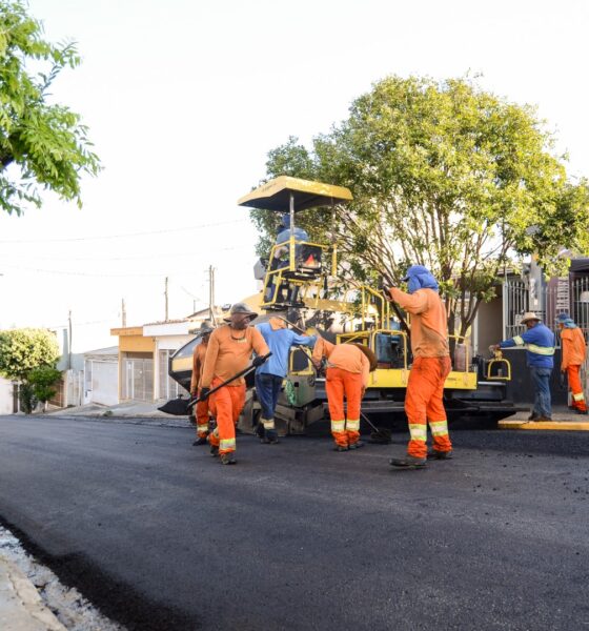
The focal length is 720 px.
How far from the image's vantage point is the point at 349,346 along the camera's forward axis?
852 centimetres

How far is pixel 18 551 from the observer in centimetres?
511

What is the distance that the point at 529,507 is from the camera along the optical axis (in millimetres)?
4863

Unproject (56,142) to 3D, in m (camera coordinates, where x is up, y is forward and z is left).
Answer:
(1.31, 5.45, 1.80)

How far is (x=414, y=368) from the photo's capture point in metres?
6.88

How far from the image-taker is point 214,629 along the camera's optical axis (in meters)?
3.32

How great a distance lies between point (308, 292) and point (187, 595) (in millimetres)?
7412

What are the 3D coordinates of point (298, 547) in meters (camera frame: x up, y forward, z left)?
(-1.39, 4.32, -0.02)

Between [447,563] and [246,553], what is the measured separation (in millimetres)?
1225

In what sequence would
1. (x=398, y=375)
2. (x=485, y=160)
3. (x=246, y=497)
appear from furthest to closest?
(x=485, y=160) > (x=398, y=375) > (x=246, y=497)

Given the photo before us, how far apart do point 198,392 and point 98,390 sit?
30.9 metres

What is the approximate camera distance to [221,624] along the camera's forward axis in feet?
11.1

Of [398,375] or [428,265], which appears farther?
[428,265]

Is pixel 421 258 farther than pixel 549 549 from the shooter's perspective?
Yes

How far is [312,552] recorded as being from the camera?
4.19 m

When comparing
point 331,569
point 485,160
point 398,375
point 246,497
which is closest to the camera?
point 331,569

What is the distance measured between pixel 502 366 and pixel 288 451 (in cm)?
445

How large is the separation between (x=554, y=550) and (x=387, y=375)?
580 centimetres

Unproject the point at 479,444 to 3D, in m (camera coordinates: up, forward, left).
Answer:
(-1.50, 8.40, -2.15)

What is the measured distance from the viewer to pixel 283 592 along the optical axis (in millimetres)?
3645

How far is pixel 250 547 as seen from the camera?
445cm

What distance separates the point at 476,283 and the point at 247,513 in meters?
10.5

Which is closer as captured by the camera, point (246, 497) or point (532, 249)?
point (246, 497)
